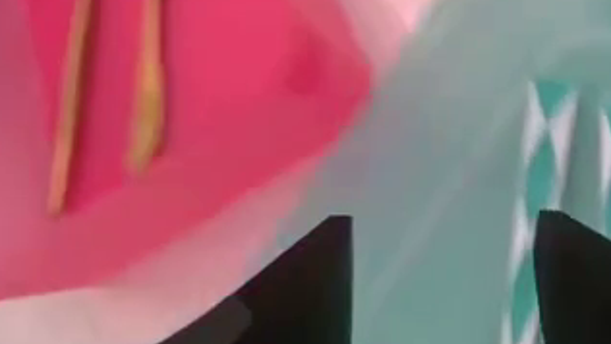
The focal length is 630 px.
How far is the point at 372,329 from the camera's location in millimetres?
224

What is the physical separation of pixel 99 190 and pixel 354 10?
147mm

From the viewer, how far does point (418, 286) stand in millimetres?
217

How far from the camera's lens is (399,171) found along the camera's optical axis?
0.23 meters

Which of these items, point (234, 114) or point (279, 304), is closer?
point (279, 304)

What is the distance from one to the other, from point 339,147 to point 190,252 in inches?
3.22

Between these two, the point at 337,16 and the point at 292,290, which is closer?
the point at 292,290

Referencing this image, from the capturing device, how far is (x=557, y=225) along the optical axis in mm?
96

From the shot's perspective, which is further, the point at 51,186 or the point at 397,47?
the point at 51,186

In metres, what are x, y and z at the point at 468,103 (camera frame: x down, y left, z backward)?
(-0.024, -0.058, -0.217)

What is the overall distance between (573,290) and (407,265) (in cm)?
13.9

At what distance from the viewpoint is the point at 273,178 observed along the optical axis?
254 mm

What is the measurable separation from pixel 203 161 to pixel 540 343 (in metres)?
0.12

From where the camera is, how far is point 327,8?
260 mm

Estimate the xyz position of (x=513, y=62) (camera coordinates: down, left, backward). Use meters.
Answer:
(-0.038, -0.072, -0.210)

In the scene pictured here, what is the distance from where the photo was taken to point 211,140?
0.671 feet

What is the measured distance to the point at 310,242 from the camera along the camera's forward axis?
93 mm

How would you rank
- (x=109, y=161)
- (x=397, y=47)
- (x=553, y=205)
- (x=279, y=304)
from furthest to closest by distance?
(x=109, y=161) > (x=397, y=47) > (x=553, y=205) > (x=279, y=304)

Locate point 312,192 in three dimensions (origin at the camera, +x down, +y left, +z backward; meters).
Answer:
(0.008, -0.003, -0.249)

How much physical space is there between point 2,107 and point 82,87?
0.04 m

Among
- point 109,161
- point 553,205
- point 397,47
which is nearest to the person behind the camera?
point 553,205

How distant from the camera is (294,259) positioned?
0.09 m
